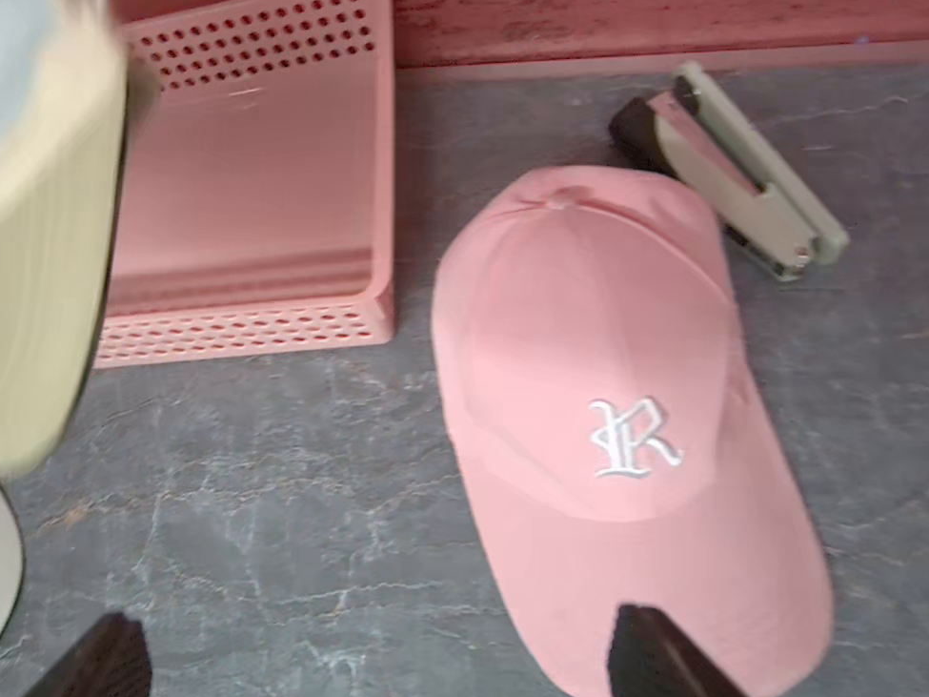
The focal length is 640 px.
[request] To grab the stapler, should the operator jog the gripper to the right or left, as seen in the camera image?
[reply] right
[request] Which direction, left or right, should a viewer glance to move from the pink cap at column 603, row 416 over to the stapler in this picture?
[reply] right
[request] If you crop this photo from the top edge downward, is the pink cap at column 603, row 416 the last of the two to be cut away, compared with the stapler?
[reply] yes
